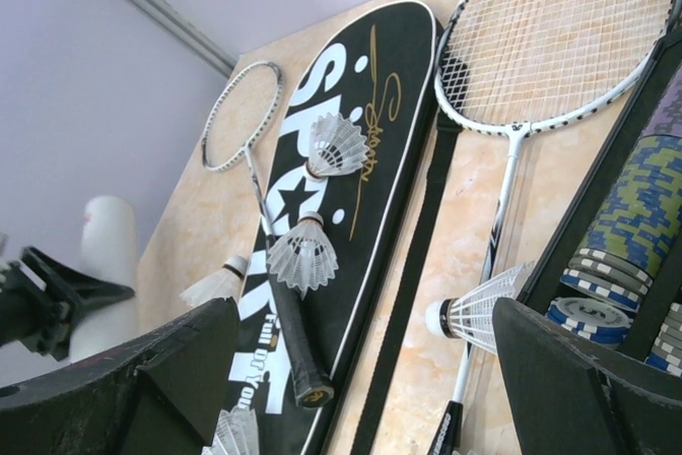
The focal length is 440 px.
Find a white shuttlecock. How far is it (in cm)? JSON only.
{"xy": [339, 147], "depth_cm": 43.0}
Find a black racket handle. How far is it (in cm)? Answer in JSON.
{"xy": [312, 383], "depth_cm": 33.7}
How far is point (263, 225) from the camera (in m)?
0.50
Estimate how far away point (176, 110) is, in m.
0.84
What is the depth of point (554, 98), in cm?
35.1
